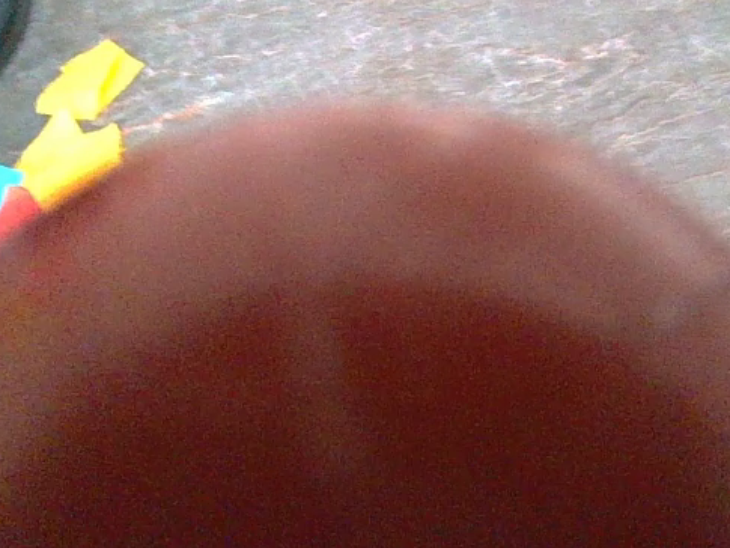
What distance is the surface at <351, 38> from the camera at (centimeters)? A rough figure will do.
36 centimeters, roughly.

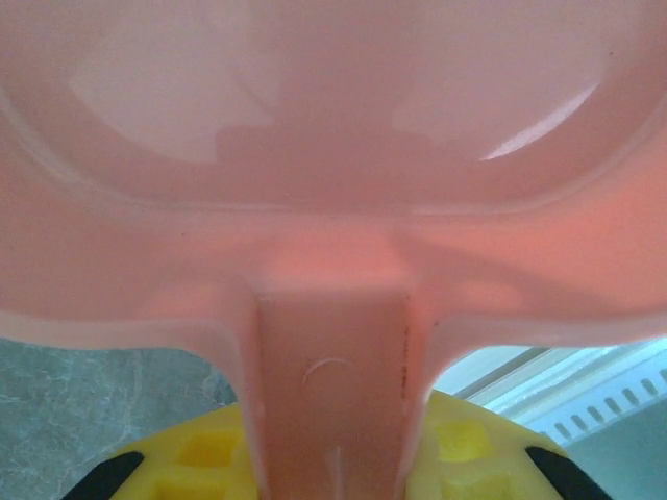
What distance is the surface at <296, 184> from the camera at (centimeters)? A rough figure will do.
8 centimeters, roughly.

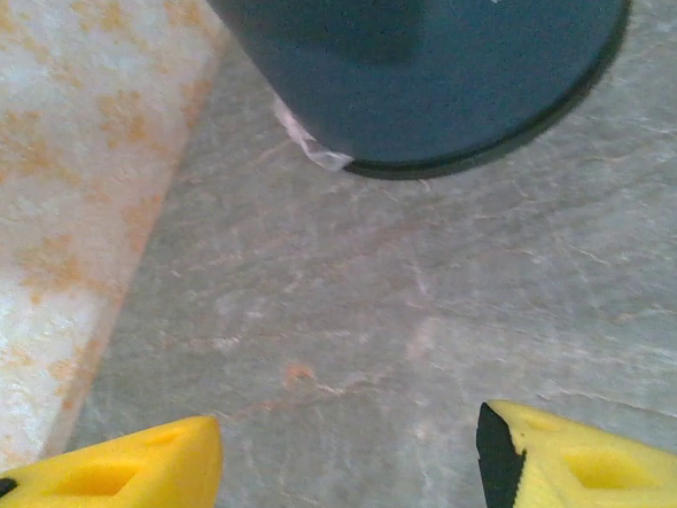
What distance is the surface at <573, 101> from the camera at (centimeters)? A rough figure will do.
25 centimeters, roughly.

